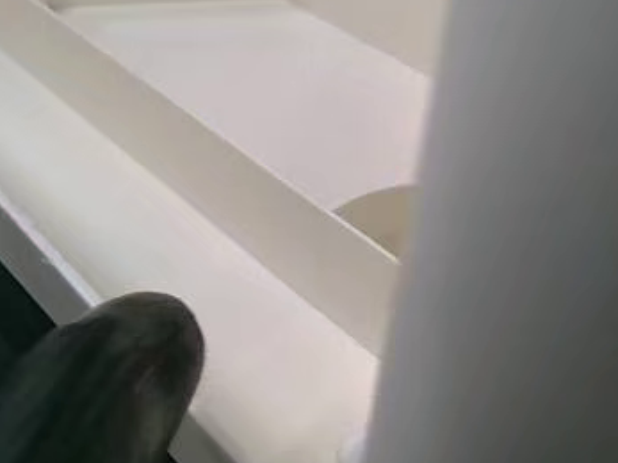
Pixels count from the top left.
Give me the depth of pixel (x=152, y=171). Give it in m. 0.170 metres, roughly.
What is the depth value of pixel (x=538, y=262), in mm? Around 58 millimetres.
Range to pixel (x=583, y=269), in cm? 5.7 centimetres.
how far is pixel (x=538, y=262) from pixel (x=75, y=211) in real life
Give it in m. My estimate is 0.125 metres.
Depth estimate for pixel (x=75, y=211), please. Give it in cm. Roughly 16.1 centimetres.
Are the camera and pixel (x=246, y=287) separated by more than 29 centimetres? No
